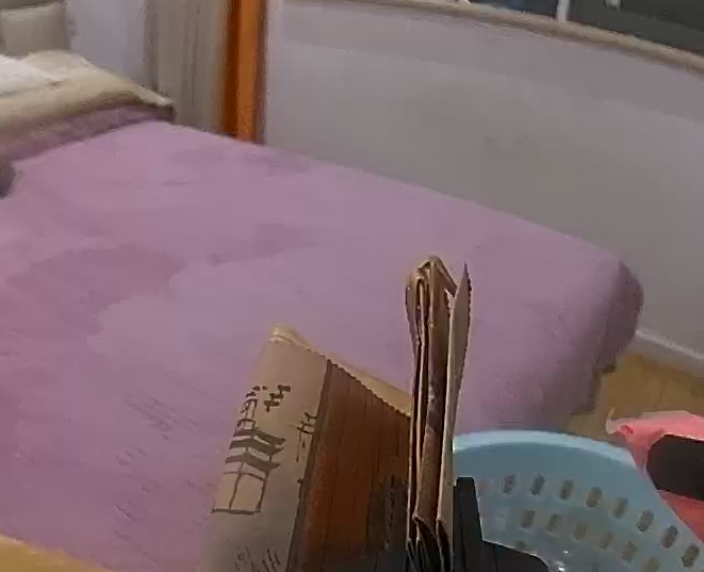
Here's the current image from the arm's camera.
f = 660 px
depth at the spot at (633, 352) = 6.1 feet
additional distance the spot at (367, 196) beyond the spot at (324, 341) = 1.7 feet
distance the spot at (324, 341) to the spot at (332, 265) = 0.7 feet
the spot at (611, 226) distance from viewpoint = 5.9 feet
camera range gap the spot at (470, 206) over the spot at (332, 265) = 1.0 feet
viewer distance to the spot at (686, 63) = 5.0 feet
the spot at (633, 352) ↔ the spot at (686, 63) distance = 2.9 feet
